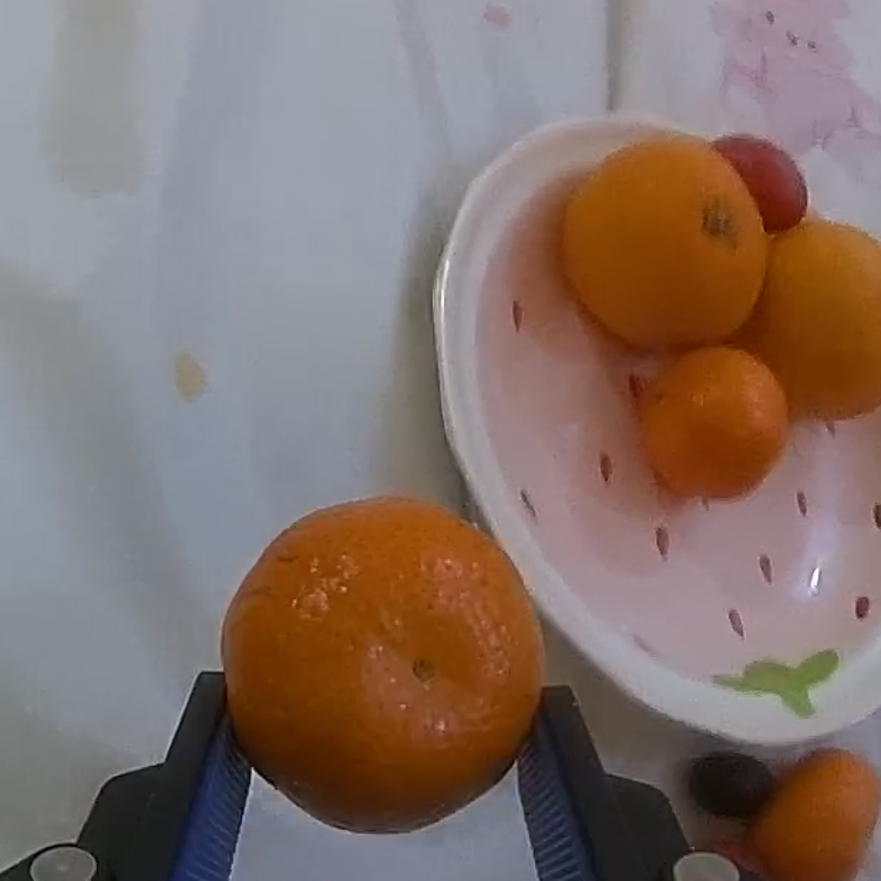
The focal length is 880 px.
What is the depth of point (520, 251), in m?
0.242
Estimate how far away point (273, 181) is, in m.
0.218
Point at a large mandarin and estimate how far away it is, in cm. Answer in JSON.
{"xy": [387, 666], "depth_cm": 10.0}
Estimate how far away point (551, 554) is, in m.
0.220
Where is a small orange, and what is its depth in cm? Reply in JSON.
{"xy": [816, 821], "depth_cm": 20.4}
